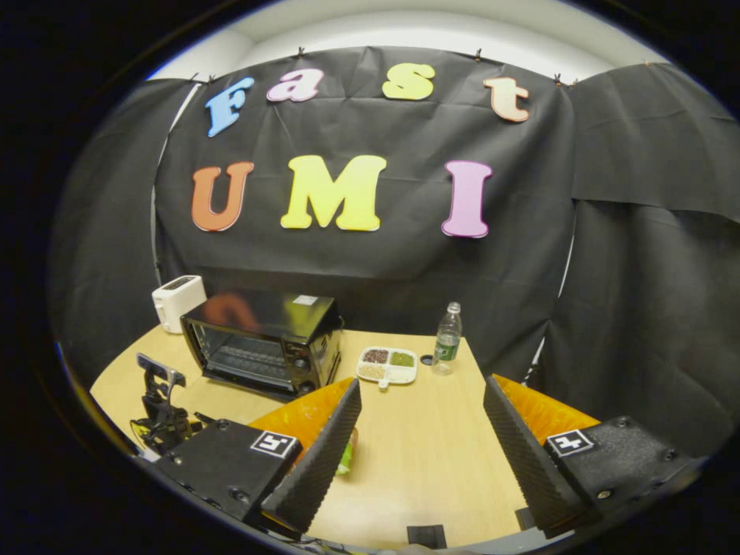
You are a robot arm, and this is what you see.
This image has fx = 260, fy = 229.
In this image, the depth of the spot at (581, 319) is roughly 25.0 in.
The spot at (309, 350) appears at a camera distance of 17.4 in.
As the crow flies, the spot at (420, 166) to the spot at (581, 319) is 33.1 in.
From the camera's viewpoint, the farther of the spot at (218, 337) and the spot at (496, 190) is the spot at (496, 190).
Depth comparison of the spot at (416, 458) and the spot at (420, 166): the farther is the spot at (420, 166).
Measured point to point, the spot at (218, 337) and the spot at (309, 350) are 14.3 in apart.
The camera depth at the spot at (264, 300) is 24.8 in.
